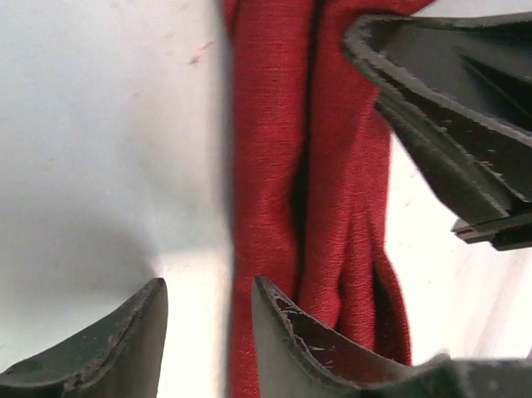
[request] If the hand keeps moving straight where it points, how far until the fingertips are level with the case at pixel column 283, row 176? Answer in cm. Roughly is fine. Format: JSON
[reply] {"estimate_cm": 3}
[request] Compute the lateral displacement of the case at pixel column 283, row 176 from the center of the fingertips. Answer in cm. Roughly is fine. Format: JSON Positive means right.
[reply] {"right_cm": 3}
